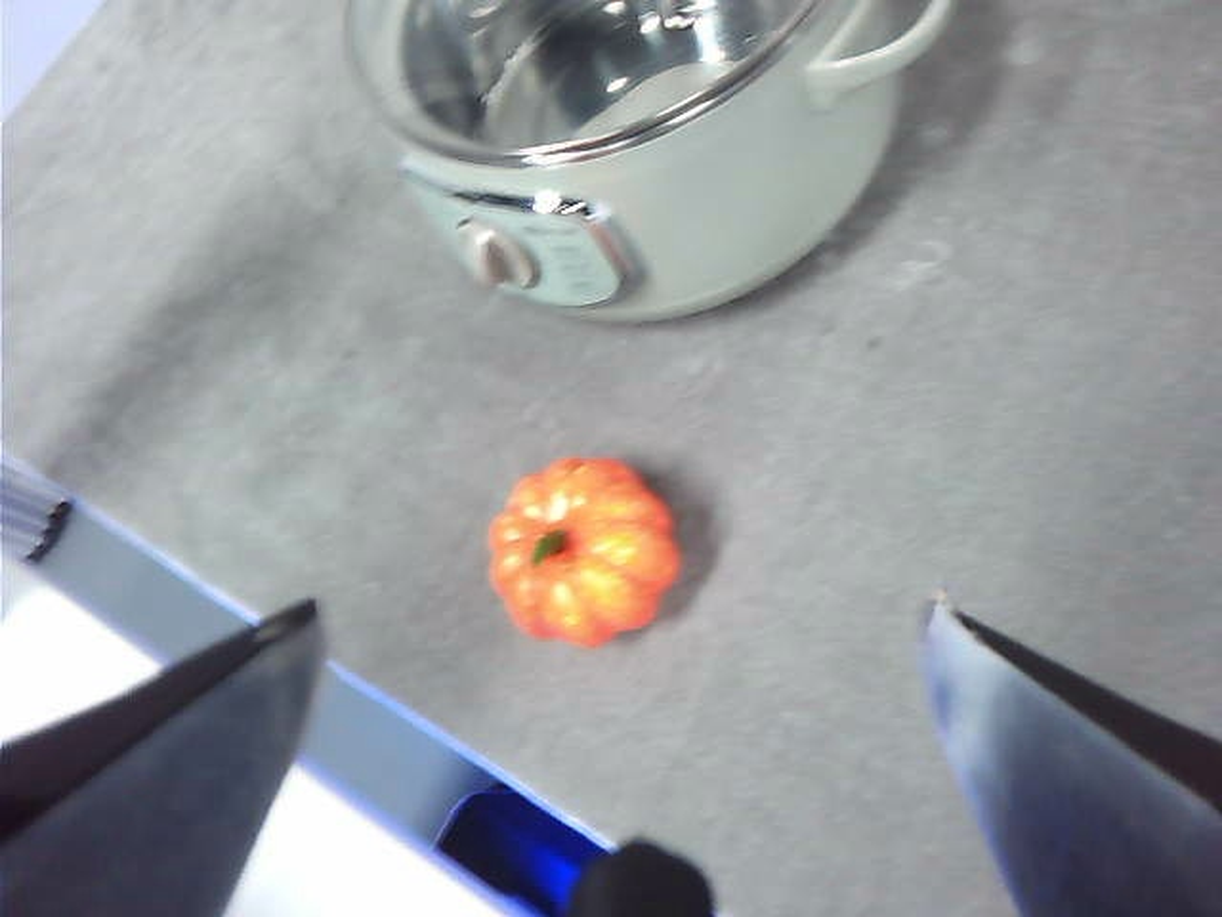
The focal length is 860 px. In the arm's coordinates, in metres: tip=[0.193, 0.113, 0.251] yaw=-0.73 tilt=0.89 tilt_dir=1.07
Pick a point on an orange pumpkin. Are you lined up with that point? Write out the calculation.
Orange pumpkin: at (583, 543)
Where the gripper would land if lowered straight down: (784, 800)
Error right in the picture ≈ -0.070 m
Error up in the picture ≈ 0.095 m
Picture right, in the arm's axes = (cos(yaw), sin(yaw)) = (cos(-0.73), sin(-0.73)) = (0.745, -0.667)
Picture up, in the arm's axes = (-sin(yaw), cos(yaw)) = (0.667, 0.745)
Move = error right × picture right + error up × picture up = -0.070 × (0.745, -0.667) + 0.095 × (0.667, 0.745) = (0.011, 0.117) m
New position = tip + move = (0.193, 0.113) + (0.011, 0.117) = (0.204, 0.230) m
Distance to move = √(0.011² + 0.117²) = 0.118 m
Lined up (within 0.02 m)? 0.118 ≥ 0.02, so no
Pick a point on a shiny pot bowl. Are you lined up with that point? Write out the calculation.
Shiny pot bowl: at (631, 161)
Where the gripper would land if lowered straight down: (784, 800)
Error right in the picture ≈ -0.027 m
Error up in the picture ≈ 0.210 m
Picture right, in the arm's axes = (cos(yaw), sin(yaw)) = (cos(-0.73), sin(-0.73)) = (0.745, -0.667)
Picture up, in the arm's axes = (-sin(yaw), cos(yaw)) = (0.667, 0.745)
Move = error right × picture right + error up × picture up = -0.027 × (0.745, -0.667) + 0.210 × (0.667, 0.745) = (0.120, 0.174) m
New position = tip + move = (0.193, 0.113) + (0.120, 0.174) = (0.313, 0.287) m
Distance to move = √(0.120² + 0.174²) = 0.211 m
Lined up (within 0.02 m)? 0.211 ≥ 0.02, so no
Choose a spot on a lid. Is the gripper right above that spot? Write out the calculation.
Lid: at (485, 81)
Where the gripper would land if lowered straight down: (784, 800)
Error right in the picture ≈ -0.128 m
Error up in the picture ≈ 0.365 m
Picture right, in the arm's axes = (cos(yaw), sin(yaw)) = (cos(-0.73), sin(-0.73)) = (0.745, -0.667)
Picture up, in the arm's axes = (-sin(yaw), cos(yaw)) = (0.667, 0.745)
Move = error right × picture right + error up × picture up = -0.128 × (0.745, -0.667) + 0.365 × (0.667, 0.745) = (0.148, 0.357) m
New position = tip + move = (0.193, 0.113) + (0.148, 0.357) = (0.341, 0.470) m
Distance to move = √(0.148² + 0.357²) = 0.386 m
Lined up (within 0.02 m)? 0.386 ≥ 0.02, so no
